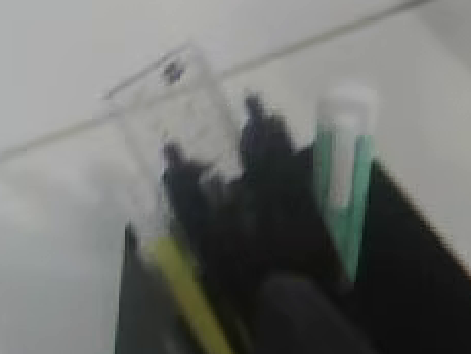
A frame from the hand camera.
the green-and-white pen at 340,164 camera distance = 26.6 centimeters
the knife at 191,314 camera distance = 25.2 centimeters
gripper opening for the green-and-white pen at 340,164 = 1.5 centimeters
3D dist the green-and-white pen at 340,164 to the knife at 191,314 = 5.6 centimeters
